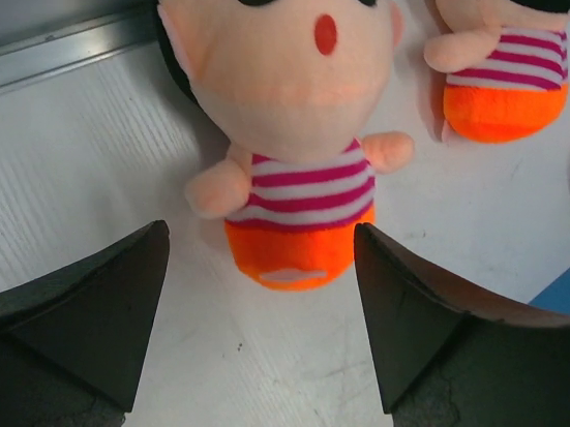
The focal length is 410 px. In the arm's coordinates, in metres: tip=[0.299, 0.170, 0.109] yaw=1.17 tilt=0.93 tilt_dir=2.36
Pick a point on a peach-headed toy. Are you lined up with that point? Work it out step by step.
Peach-headed toy: at (289, 107)
Spot straight below the gripper: (230, 217)
Offset right in the picture: about 0.013 m
Offset up in the picture: about 0.047 m
Picture right, in the arm's axes = (cos(yaw), sin(yaw)) = (cos(1.17), sin(1.17)) = (0.390, 0.921)
Picture up, in the arm's axes = (-sin(yaw), cos(yaw)) = (-0.921, 0.390)
Move = offset right * picture right + offset up * picture up = 0.013 * (0.390, 0.921) + 0.047 * (-0.921, 0.390) = (-0.038, 0.030) m
New position = tip + move = (0.299, 0.170) + (-0.038, 0.030) = (0.261, 0.200) m
Distance to move = sqrt((-0.038)^2 + 0.030^2) = 0.048 m
Lined up (within 0.02 m)? 0.048 >= 0.02, so no
